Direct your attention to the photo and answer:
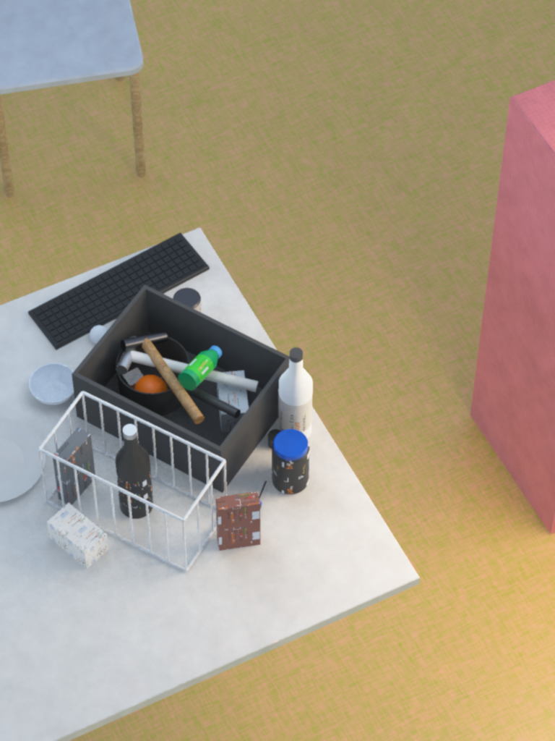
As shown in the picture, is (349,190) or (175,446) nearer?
(175,446)

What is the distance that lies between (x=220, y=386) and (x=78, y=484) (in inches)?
15.92

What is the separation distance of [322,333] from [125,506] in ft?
4.209

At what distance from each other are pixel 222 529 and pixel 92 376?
20.03 inches

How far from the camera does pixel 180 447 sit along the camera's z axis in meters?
5.124

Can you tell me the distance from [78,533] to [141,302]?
60.0cm

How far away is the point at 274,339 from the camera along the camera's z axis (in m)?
6.215

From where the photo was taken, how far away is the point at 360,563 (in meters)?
5.064

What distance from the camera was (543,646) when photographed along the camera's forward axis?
223.04 inches

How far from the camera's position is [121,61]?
6185mm

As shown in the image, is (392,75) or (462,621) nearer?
(462,621)

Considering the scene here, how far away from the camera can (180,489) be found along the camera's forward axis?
516.6 centimetres

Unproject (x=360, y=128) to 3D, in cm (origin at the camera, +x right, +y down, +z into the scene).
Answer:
(24.2, -70.6, 666.0)

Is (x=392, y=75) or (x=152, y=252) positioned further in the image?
(x=392, y=75)

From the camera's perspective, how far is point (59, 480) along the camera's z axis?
5039mm

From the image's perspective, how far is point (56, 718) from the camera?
15.882ft

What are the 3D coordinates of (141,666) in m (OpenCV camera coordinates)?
(-0.294, 0.638, 4.912)

